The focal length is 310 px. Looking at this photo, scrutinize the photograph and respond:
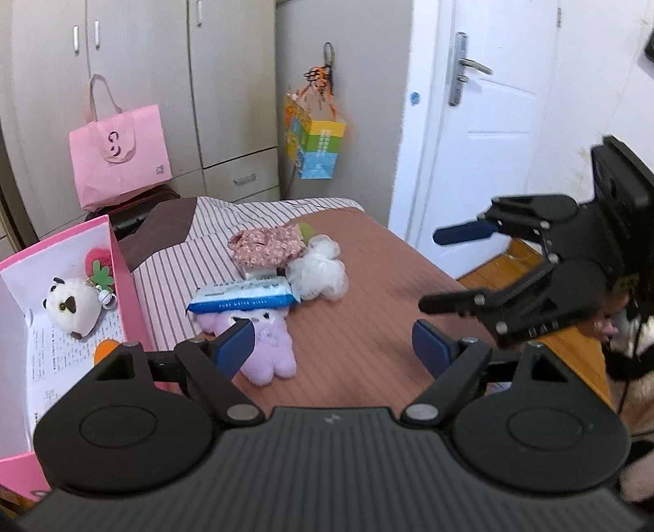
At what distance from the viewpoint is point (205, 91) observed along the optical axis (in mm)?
903

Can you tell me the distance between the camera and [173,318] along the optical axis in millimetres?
330

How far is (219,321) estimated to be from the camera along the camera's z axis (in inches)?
11.51

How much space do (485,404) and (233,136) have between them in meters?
1.20

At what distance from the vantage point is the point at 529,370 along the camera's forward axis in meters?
0.07

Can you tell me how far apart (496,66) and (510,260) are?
1114 millimetres

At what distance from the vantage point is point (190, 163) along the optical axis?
1.01 m

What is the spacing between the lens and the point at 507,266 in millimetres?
1477

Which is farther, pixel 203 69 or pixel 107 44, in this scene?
pixel 203 69

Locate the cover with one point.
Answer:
[254,213]

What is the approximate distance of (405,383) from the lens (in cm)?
28.3

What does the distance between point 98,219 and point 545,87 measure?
60.39 inches

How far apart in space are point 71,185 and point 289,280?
0.92 m

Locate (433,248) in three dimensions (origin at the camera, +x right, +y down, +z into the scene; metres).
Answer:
(0.378, -0.016, 1.079)

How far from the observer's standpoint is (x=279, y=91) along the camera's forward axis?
43.56 inches

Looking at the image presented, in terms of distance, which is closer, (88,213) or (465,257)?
(88,213)

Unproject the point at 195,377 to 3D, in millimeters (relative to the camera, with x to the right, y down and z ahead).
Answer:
(-37, 34, 73)
